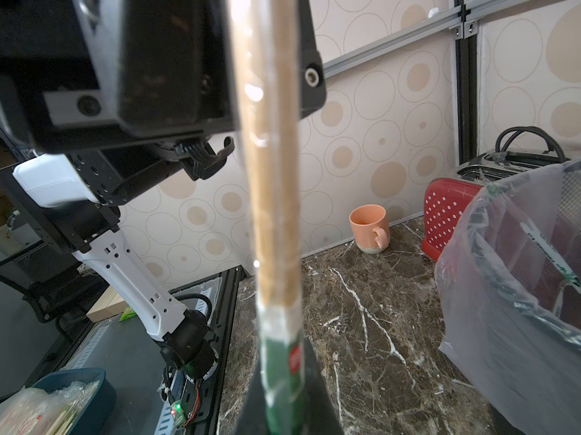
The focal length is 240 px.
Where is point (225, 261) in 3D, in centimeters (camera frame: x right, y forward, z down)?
(-21.3, 79.2, 13.5)

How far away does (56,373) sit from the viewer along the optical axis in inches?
22.65

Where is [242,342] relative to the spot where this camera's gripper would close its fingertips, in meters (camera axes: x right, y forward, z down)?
(-0.108, 0.459, 0.214)

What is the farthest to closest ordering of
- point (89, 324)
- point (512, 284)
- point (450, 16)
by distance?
1. point (89, 324)
2. point (450, 16)
3. point (512, 284)

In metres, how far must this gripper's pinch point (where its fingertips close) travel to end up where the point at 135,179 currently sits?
0.155

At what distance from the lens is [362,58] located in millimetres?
549

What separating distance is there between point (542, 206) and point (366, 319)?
0.331m

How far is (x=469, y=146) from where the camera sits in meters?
0.659

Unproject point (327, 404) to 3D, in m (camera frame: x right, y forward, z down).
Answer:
(0.010, 0.065, 0.046)

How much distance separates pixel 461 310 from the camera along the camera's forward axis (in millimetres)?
229

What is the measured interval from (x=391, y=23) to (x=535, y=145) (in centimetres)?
37.2

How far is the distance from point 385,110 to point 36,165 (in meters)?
0.666

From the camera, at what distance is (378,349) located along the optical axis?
0.440 metres

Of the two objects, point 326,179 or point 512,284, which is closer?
point 512,284

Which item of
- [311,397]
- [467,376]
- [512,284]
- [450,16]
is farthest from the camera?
[450,16]

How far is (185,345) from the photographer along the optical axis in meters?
0.443

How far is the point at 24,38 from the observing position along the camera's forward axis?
0.063 metres

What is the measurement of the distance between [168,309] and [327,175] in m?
0.492

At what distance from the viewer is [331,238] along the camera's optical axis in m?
0.784

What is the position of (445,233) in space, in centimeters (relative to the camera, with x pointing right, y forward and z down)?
(29.8, 47.4, 2.9)

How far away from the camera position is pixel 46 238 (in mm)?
311

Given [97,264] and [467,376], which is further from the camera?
[97,264]

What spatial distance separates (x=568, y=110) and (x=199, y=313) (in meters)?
0.753

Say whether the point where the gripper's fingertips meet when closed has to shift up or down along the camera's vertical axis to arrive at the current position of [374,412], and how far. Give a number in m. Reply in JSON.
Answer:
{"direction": "down", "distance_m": 0.222}

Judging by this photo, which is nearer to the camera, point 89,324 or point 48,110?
point 48,110

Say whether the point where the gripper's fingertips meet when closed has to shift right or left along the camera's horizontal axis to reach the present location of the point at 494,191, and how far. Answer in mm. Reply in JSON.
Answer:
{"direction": "right", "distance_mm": 202}

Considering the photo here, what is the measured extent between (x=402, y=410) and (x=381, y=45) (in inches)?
25.60
